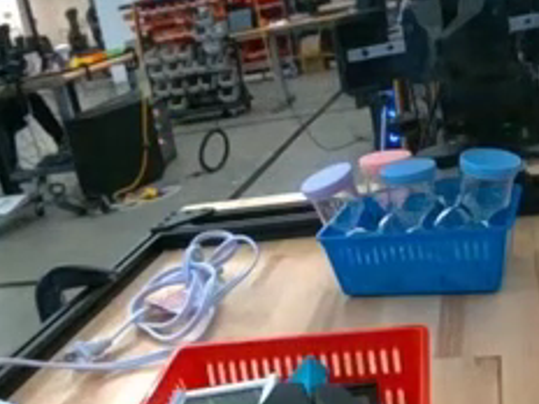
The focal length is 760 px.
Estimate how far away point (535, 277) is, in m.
0.595
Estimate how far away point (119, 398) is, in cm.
54.5
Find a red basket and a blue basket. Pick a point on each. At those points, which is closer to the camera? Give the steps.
Red basket: pixel (377, 356), depth ≈ 43.4 cm
Blue basket: pixel (440, 261), depth ≈ 58.5 cm
Compare the depths: 43.4 < 58.5
Closer to the camera: red basket
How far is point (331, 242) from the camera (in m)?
0.610
